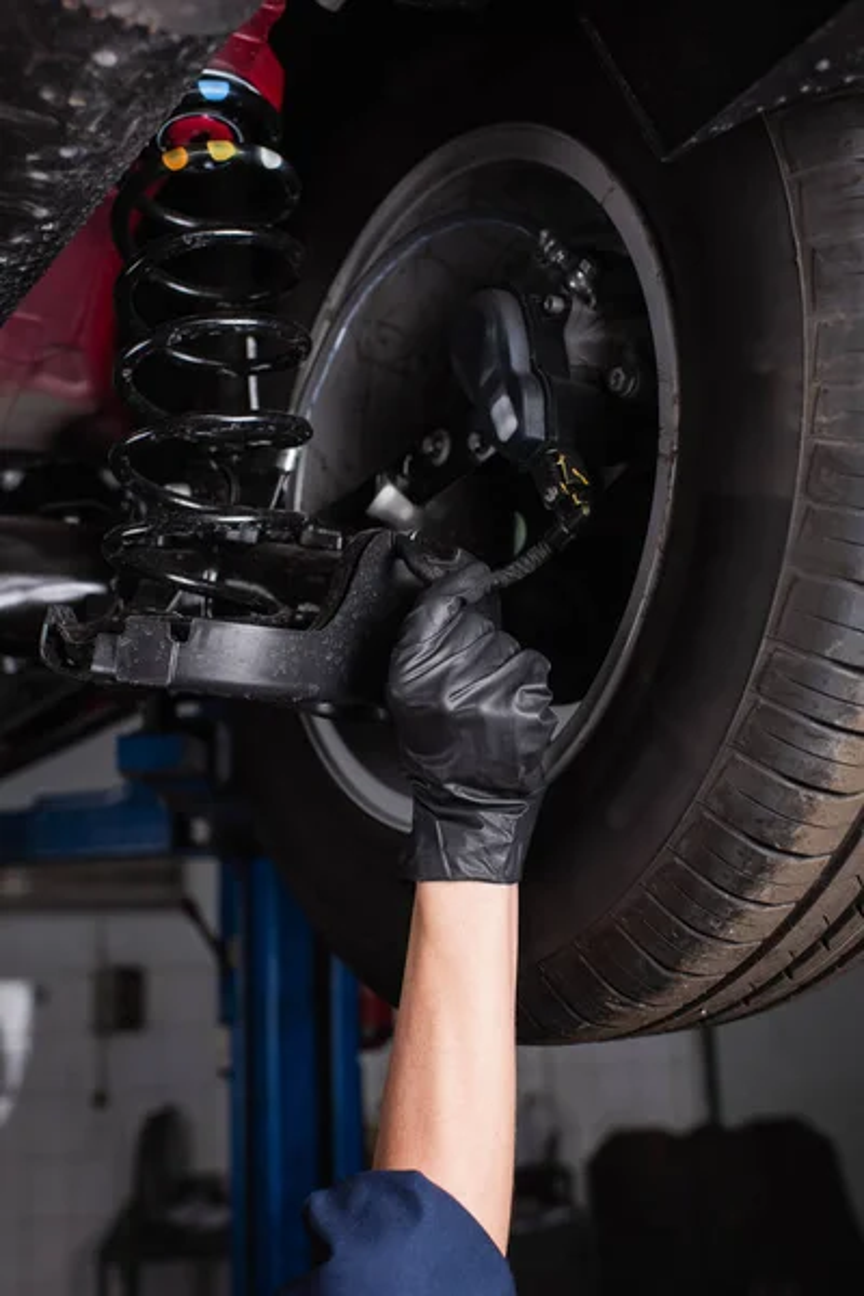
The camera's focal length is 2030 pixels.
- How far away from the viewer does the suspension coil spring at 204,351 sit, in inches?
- 50.8 inches
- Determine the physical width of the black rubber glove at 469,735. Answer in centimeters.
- 8.4 centimeters
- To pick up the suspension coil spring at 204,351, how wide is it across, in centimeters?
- 11.2 centimeters
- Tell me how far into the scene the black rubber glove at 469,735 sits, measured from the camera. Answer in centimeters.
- 111.8 centimeters
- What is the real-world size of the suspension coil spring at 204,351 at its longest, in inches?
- 13.0 inches
